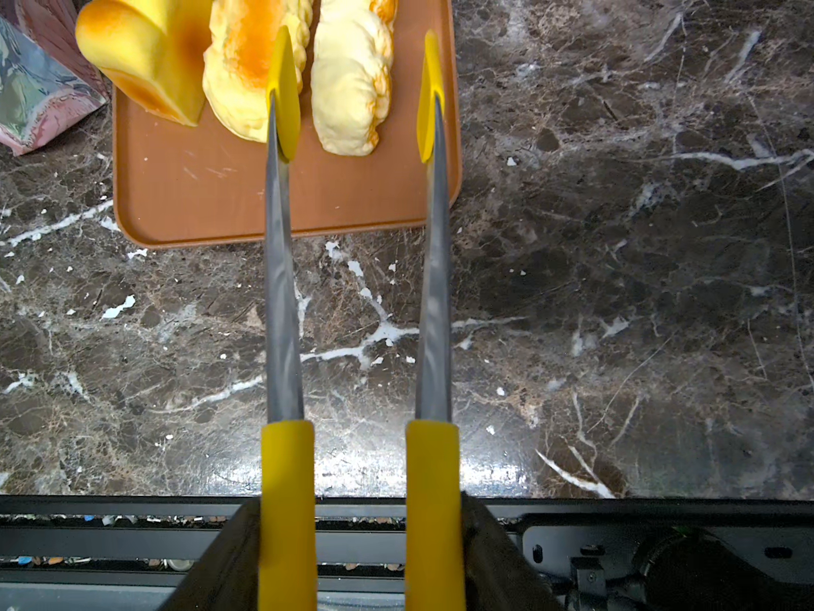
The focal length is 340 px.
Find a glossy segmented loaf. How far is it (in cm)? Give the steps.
Location: (353, 34)
Edge pixels: (311, 74), (390, 79)
Size in pixels = √((390 - 311)² + (79 - 74)²) = 79 px
Actual size ≈ 5.0 cm
Depth = focal length · actual size / size in pixels = 340 · 5.0 / 79 = 21.5 cm
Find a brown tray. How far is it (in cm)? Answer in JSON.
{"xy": [187, 172], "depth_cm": 27.6}
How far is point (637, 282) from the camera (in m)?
0.243
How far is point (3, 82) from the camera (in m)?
0.220
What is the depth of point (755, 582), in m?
0.172
